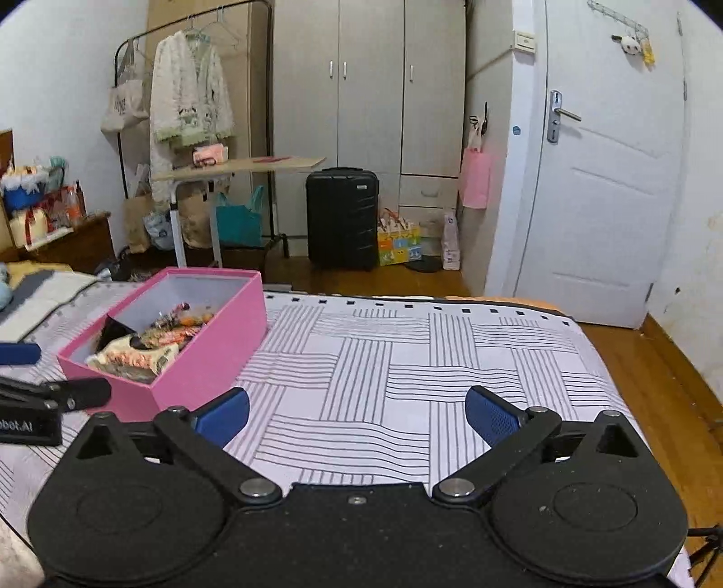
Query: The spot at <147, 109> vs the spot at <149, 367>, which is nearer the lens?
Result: the spot at <149, 367>
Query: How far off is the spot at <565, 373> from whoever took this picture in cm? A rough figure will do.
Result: 45 cm
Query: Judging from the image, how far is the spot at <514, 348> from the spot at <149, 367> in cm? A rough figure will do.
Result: 53 cm
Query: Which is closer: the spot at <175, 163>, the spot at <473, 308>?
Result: the spot at <473, 308>
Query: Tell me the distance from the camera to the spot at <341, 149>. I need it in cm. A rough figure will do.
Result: 167 cm
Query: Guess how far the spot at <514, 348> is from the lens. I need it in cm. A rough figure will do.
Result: 52 cm
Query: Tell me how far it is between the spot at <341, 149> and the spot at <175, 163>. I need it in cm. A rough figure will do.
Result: 88 cm
